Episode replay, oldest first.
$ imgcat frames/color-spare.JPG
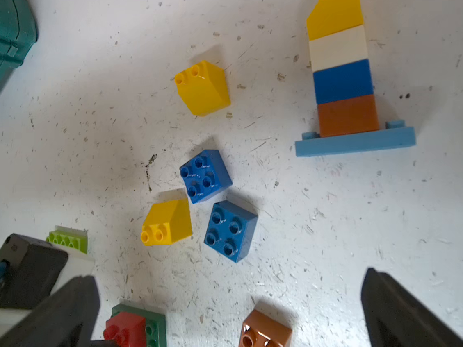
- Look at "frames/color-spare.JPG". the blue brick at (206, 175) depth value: 21.9 centimeters
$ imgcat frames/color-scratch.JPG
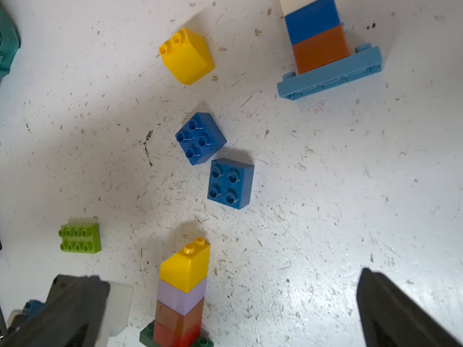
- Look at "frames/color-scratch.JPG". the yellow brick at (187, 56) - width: 4.1 centimeters
